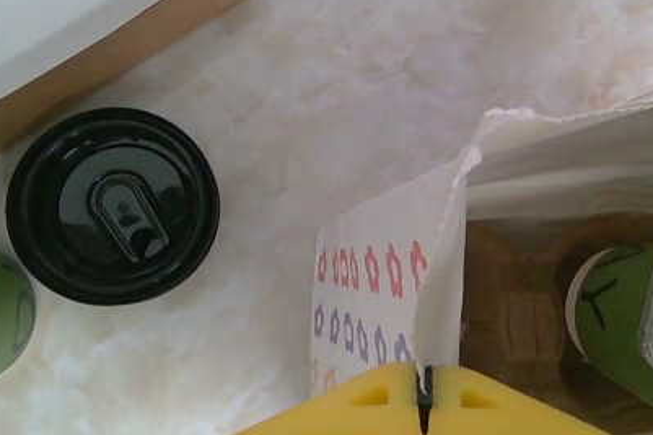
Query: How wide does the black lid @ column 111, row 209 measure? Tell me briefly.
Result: Maybe 3.5 inches.
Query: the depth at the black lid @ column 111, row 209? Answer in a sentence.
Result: I'd estimate 12.0 inches.
